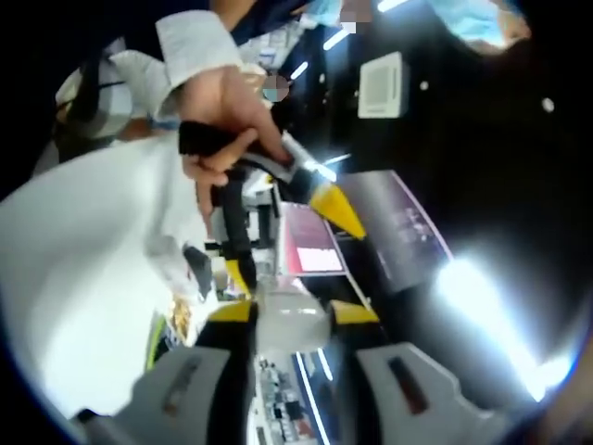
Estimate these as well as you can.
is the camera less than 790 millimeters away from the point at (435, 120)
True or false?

false

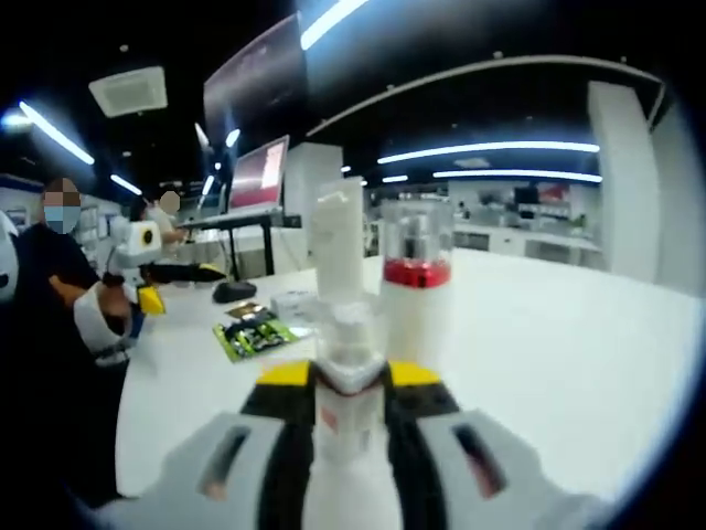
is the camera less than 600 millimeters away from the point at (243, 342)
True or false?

true

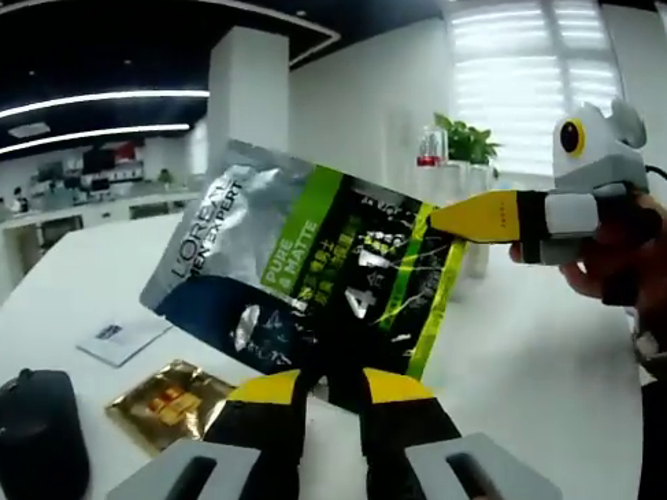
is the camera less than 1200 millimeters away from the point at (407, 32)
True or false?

false

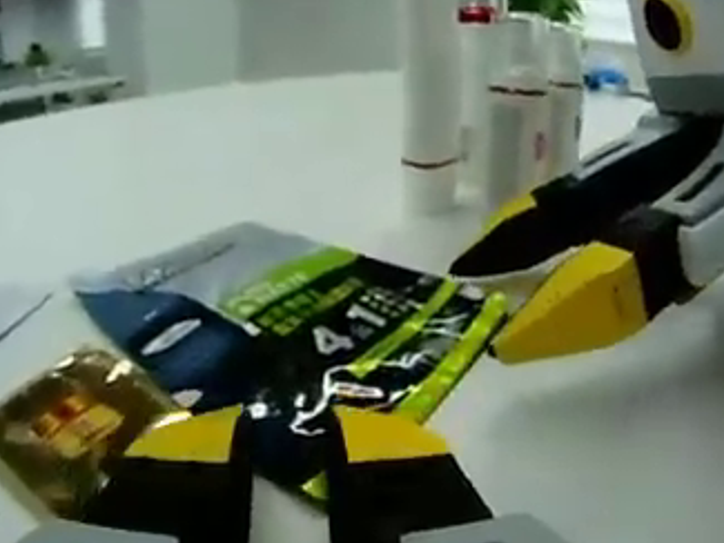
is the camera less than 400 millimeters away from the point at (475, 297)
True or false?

true

